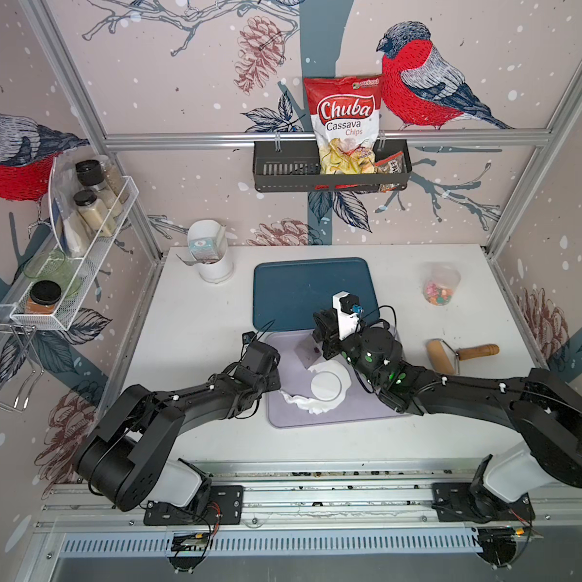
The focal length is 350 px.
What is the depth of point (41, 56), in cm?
76.0
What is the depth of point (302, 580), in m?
0.667
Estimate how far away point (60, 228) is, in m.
0.690
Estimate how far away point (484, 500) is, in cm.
64.5
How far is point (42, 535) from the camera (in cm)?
72.2
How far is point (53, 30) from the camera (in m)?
0.747
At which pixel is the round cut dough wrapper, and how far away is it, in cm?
(326, 386), 91.1 cm
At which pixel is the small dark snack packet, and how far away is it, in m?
(395, 163), 0.871 m
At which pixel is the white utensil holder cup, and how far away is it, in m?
(219, 271), 1.121 m
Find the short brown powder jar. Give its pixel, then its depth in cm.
(44, 295), 60.3 cm
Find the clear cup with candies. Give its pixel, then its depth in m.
(440, 282), 1.038 m
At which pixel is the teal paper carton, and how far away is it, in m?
(204, 249), 1.062 m
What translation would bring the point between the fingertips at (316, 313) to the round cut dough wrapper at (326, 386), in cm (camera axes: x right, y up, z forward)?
2.7, -19.9, 11.2
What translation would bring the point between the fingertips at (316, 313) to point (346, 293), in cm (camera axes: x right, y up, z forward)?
5.5, 5.0, -10.0
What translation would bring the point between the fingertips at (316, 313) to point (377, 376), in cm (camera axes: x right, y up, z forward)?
10.8, -10.2, -14.7
